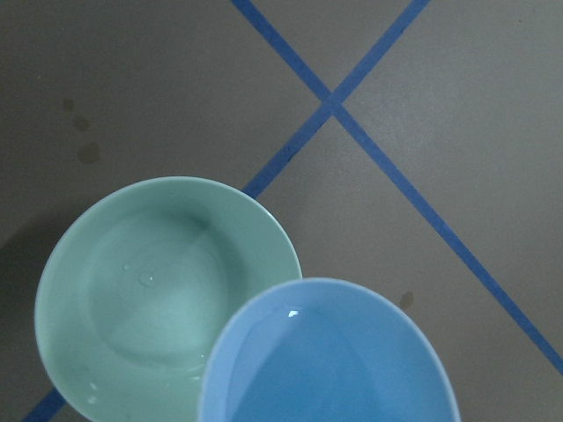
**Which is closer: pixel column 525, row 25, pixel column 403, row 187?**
That would be pixel column 403, row 187.

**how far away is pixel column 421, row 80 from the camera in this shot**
It's roughly 29.1 cm from the lens.

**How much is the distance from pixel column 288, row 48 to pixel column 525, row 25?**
It comes to 21.5 cm.

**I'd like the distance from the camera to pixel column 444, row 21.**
Close to 30.0 cm.

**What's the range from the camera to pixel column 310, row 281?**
I'd estimate 15.1 cm.

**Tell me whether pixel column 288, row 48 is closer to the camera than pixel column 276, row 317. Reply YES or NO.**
NO

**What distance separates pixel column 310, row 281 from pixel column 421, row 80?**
Estimated: 20.5 cm.

